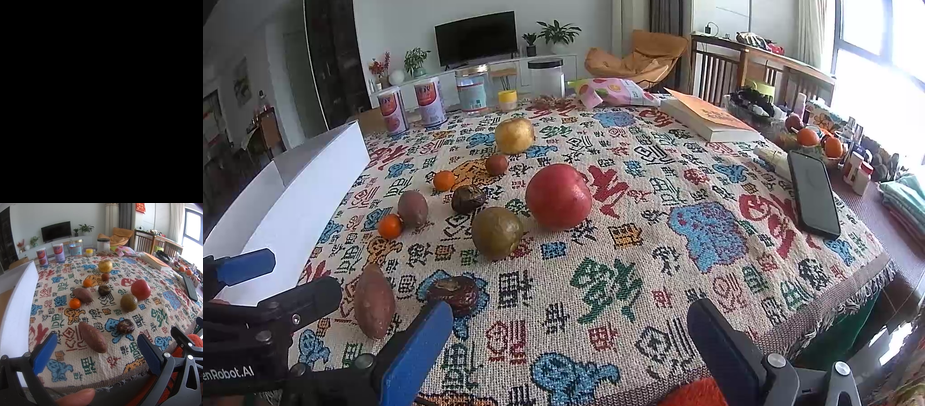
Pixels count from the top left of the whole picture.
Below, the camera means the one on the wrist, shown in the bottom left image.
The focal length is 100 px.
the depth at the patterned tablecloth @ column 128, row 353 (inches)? About 7.5 in.
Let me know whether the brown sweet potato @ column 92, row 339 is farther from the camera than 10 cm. Yes.
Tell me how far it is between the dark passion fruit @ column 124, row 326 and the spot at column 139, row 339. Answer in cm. About 10.6 cm.
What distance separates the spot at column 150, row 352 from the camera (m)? About 0.075 m.
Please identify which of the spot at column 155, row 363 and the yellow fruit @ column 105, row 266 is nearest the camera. The spot at column 155, row 363.
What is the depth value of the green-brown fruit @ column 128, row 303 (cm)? About 24.5 cm.
